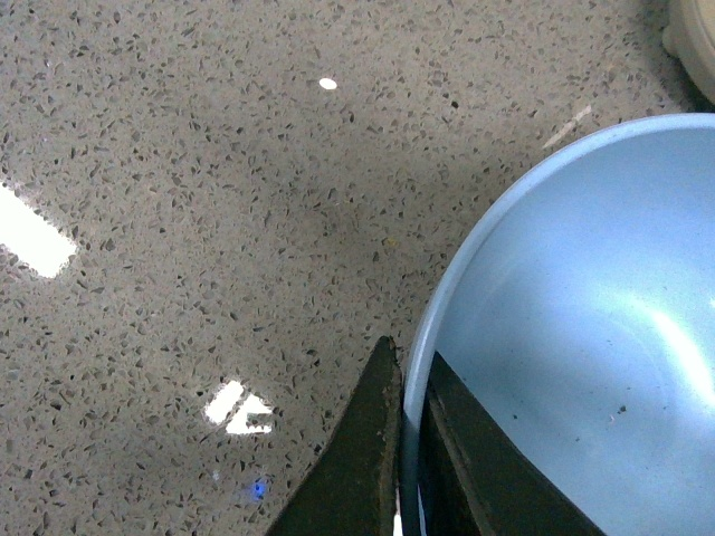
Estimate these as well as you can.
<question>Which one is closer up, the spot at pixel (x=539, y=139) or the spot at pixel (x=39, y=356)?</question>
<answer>spot at pixel (x=39, y=356)</answer>
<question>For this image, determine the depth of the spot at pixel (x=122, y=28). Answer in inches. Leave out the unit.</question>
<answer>5.6</answer>
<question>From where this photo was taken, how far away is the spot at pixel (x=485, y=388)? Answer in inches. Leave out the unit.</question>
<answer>4.8</answer>
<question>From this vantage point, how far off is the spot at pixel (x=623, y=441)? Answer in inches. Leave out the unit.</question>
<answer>5.0</answer>
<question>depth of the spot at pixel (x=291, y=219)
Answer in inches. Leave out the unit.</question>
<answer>5.4</answer>
